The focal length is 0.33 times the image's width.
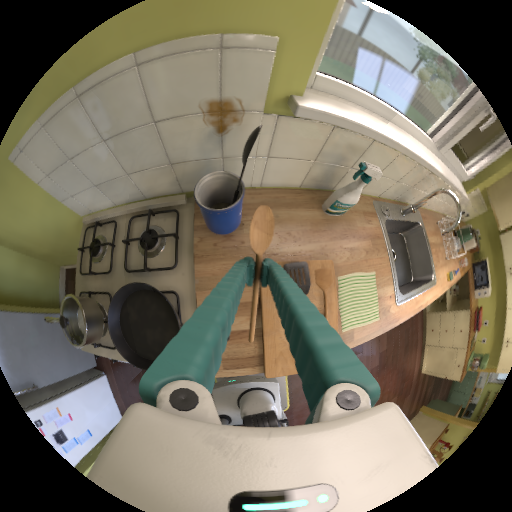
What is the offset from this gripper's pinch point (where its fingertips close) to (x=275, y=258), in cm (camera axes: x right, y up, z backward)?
(5.8, 2.0, -21.8)

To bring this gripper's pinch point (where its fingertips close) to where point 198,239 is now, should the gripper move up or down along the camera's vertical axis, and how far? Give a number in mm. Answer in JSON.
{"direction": "up", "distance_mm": 79}

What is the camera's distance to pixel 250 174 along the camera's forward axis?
500mm

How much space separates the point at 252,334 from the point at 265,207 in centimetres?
26.4

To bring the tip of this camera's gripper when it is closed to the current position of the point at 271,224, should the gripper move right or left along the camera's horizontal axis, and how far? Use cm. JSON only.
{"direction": "right", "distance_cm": 2.4}

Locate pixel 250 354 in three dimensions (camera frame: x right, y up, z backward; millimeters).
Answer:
(-16, -293, -442)

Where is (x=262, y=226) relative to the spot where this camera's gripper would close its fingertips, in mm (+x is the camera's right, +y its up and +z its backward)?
(8, 77, 23)

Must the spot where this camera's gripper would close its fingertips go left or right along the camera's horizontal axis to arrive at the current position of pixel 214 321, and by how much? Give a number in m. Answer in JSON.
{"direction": "left", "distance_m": 0.028}

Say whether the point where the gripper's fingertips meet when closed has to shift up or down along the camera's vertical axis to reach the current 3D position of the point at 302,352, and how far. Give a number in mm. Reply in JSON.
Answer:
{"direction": "down", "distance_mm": 29}

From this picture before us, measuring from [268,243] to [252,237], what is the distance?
0.035 meters

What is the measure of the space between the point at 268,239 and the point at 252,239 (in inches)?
1.29

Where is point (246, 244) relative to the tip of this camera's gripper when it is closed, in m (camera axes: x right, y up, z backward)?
(-0.032, 0.063, -0.217)

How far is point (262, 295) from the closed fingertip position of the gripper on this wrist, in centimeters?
18.6

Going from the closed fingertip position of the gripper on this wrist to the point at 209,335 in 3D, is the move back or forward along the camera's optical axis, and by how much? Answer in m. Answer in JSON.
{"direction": "back", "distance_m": 0.223}

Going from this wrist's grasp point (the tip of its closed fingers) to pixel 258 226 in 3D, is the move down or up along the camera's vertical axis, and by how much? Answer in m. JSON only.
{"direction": "up", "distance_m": 0.076}

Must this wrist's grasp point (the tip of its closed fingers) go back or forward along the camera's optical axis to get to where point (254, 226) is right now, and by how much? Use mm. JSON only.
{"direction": "back", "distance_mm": 33}

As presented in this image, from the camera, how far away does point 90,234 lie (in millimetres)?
473

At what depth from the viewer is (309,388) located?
6.4 cm

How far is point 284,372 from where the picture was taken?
418 mm

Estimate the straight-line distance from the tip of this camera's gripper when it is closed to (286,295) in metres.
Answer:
0.153
